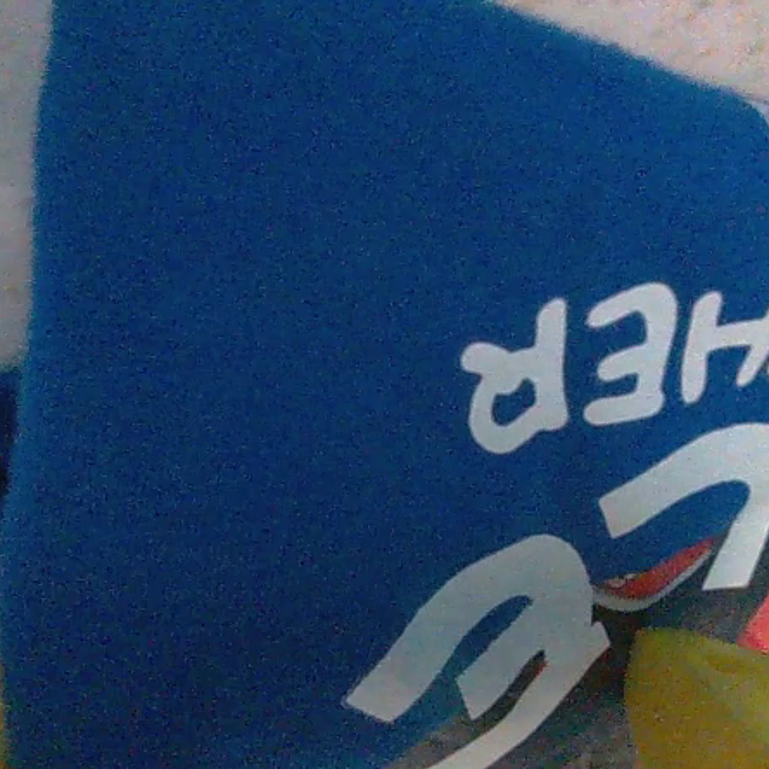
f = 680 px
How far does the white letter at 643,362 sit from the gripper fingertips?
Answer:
2.1 inches
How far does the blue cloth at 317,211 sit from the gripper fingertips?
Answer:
2.4 inches
